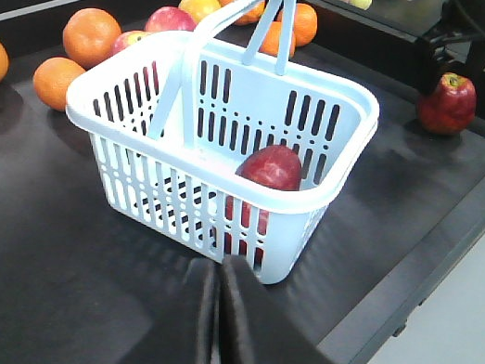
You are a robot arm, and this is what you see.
width across the basket @ (186,132) (cm): 27.5
the apple @ (446,111) vs the basket @ (186,132) farther: apple
